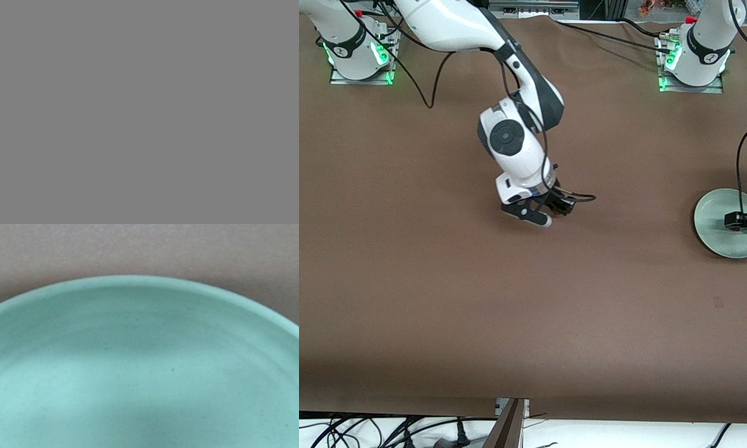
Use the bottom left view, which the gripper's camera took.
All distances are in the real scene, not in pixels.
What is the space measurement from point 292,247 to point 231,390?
0.058 metres

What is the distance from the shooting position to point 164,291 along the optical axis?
0.458ft

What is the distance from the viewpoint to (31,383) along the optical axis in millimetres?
160

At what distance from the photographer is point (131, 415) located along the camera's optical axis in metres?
0.165

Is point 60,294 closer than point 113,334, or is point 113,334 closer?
point 60,294

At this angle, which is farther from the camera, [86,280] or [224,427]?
[224,427]

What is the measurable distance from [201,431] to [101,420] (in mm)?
41

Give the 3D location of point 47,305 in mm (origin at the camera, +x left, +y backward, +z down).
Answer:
(34, -138, -10)

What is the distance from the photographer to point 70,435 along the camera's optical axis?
166 millimetres

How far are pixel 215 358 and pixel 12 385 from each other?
7.9cm

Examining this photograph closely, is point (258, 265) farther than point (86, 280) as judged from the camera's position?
Yes

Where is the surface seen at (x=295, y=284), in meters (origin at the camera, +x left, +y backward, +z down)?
(-0.054, -0.160, -0.019)

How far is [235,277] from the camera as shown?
0.159m

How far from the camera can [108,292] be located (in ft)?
0.460

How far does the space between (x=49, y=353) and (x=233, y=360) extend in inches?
2.74

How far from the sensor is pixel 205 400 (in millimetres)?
165

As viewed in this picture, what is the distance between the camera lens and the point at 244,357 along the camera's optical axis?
0.517 ft

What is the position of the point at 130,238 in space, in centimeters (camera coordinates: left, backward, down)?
(0.7, -15.4, -3.5)

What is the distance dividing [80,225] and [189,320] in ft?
0.170

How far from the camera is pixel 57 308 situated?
5.56 inches

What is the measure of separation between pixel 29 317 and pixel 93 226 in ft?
0.133
